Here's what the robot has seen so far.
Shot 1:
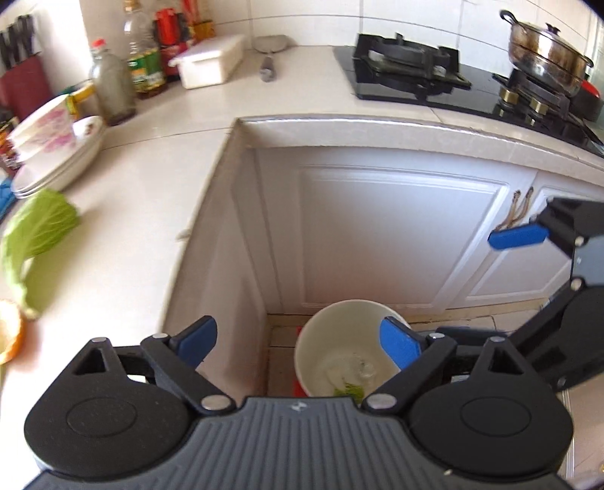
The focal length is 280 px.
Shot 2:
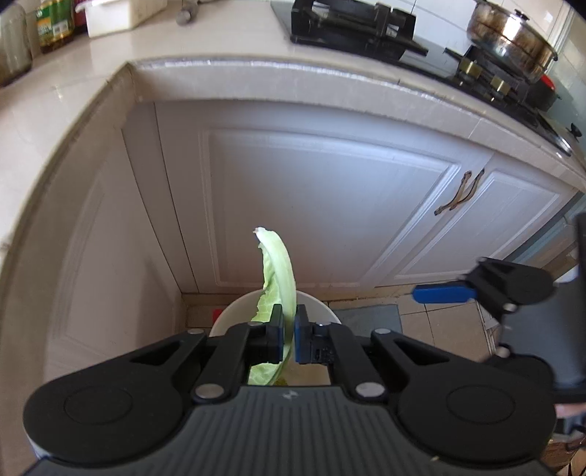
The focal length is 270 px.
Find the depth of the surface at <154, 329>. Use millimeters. around 517 mm
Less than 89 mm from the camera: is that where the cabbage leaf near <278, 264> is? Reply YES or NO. NO
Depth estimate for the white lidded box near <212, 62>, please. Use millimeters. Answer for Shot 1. around 416 mm
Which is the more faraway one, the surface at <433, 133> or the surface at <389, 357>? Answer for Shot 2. the surface at <433, 133>
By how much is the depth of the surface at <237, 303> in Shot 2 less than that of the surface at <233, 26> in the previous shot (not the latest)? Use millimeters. 166 mm
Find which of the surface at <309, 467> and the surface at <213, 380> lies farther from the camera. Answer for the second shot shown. the surface at <213, 380>
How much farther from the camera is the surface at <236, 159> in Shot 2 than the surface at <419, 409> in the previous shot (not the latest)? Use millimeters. 346 mm
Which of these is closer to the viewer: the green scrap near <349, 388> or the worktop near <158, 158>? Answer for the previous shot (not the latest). the worktop
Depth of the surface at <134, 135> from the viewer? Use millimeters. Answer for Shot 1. around 357 mm
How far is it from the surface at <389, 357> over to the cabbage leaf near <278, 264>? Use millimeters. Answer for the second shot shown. around 84 mm
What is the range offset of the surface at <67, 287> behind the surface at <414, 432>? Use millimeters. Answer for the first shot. around 147 mm
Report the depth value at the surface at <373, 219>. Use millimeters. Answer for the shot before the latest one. around 576 mm
